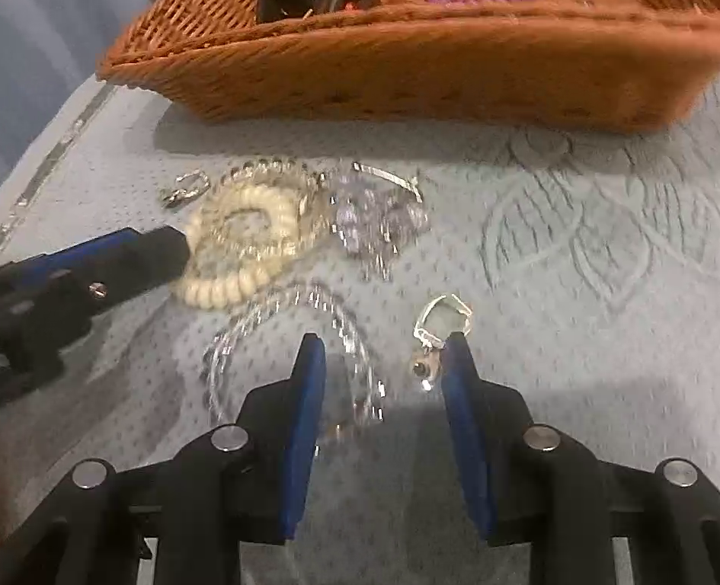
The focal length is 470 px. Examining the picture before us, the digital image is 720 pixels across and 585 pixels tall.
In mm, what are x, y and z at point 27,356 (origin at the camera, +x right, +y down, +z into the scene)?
(-79, 18, 91)

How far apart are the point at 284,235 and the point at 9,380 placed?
10.8 centimetres

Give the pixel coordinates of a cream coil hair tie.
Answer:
(241, 238)

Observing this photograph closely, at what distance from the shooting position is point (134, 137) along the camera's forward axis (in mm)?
256

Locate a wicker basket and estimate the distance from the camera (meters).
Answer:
(463, 78), 0.141 meters

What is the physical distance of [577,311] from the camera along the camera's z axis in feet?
0.40

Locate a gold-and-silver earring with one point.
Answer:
(439, 332)

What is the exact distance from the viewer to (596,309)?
0.393ft

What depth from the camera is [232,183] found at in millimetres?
196

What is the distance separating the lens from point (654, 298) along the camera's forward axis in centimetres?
11.5

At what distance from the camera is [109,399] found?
15.6cm

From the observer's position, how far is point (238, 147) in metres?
0.21

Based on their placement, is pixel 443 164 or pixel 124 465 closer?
pixel 124 465

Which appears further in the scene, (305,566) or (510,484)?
(305,566)

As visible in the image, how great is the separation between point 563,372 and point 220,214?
0.14m

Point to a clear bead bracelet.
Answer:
(296, 346)

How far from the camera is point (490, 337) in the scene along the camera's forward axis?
0.13 m

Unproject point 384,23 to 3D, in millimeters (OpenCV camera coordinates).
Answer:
(6, -76, 118)

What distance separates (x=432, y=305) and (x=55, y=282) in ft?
0.35

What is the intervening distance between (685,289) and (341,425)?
10.6 centimetres

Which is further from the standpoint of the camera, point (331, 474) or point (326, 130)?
point (326, 130)
